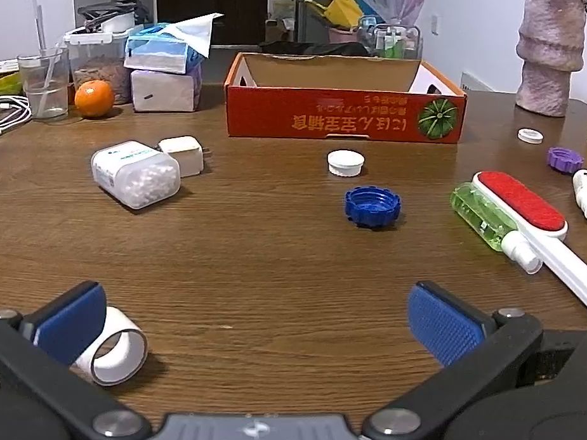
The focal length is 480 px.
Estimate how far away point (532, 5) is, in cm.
72.4
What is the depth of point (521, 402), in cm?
5.8
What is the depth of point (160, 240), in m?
0.41
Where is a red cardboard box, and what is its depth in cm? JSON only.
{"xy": [277, 96], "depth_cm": 60.6}
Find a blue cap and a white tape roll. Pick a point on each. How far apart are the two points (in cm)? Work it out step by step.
Blue cap: pixel (372, 207), depth: about 44.3 cm
White tape roll: pixel (125, 359), depth: about 26.6 cm
Gap in the image plane: about 20.5 cm
Depth gap = 44.3 - 26.6 = 17.7 cm
Distance = sqrt(gap in the image plane^2 + depth gap^2) = sqrt(20.5^2 + 17.7^2) = 27.1 cm
